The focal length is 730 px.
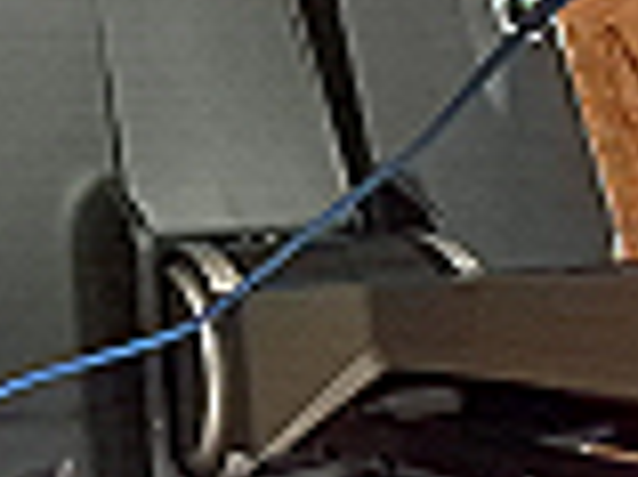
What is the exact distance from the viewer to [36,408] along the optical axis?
0.375 meters

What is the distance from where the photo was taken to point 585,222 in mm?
676

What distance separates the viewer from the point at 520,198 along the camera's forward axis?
2.077 ft

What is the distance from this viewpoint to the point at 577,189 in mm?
672

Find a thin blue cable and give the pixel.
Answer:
(335,214)

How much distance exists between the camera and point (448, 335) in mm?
272

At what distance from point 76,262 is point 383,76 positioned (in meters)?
0.285

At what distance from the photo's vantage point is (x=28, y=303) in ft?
1.272

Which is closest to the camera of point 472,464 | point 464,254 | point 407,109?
point 472,464

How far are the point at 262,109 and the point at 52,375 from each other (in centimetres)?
25.8

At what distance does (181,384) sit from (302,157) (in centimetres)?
23.4

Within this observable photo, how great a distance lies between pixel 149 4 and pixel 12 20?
0.394ft

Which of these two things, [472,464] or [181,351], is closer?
[472,464]

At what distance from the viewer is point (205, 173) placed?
1.639 feet

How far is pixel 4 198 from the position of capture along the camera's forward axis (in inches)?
15.56

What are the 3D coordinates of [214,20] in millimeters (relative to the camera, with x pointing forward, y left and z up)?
(542, 79, 165)

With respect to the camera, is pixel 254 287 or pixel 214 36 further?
pixel 214 36

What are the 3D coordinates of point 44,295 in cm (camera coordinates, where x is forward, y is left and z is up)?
(39.3, 15.3, -3.2)
